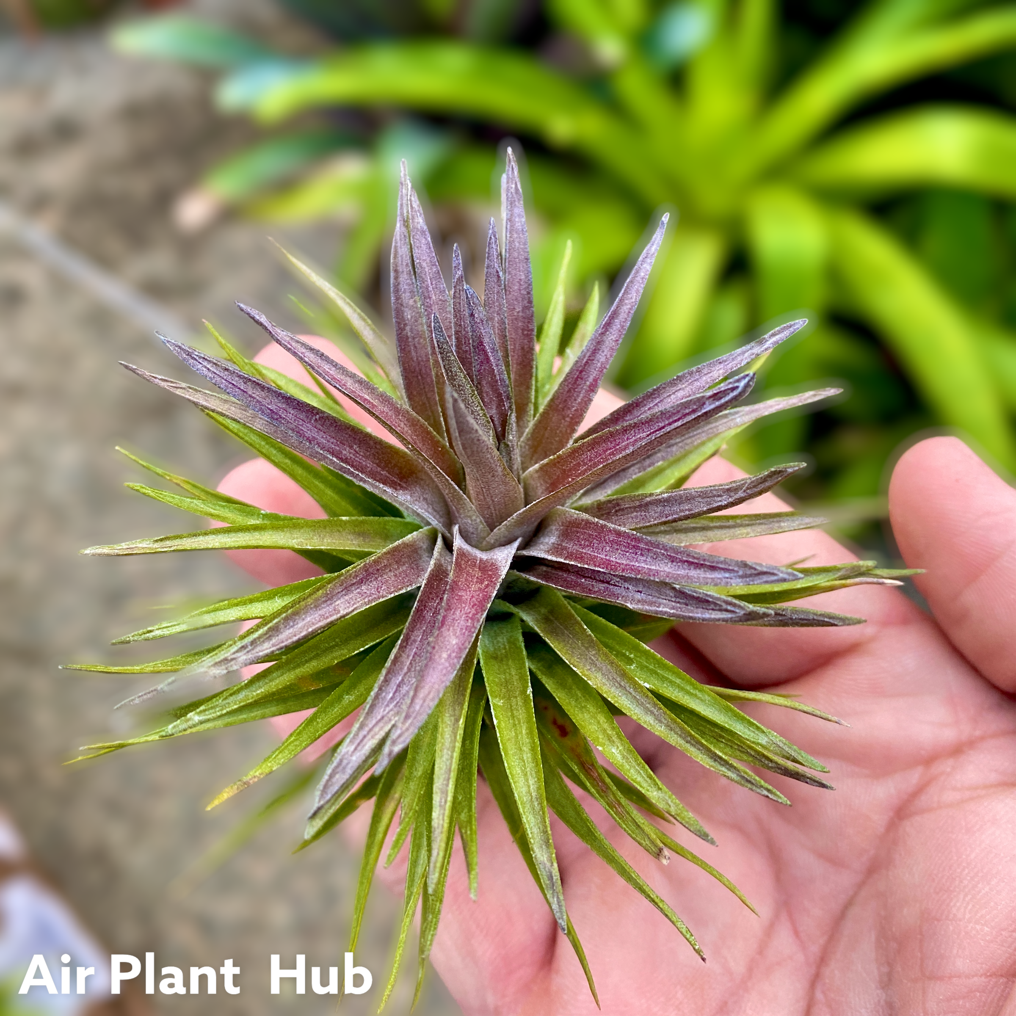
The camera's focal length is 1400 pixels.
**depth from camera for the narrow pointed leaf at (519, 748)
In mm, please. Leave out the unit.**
159

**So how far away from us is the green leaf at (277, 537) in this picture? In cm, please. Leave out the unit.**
16.3

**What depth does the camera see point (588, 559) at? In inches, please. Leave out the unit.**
6.3

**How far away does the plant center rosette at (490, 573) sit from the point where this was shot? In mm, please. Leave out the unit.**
159

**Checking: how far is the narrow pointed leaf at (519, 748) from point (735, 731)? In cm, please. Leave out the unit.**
2.5

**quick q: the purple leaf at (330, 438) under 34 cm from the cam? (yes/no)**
yes

